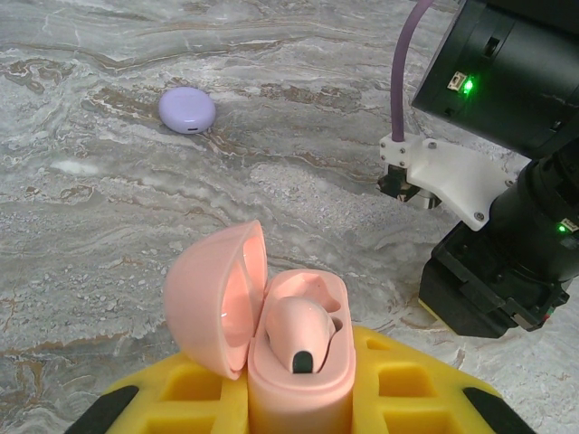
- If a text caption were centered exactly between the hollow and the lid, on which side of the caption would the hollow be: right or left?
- right
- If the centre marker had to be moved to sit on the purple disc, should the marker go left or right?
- left
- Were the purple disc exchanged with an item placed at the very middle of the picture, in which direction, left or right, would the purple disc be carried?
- right
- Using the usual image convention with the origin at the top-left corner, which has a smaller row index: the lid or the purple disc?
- the purple disc
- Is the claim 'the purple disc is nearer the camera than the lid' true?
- no
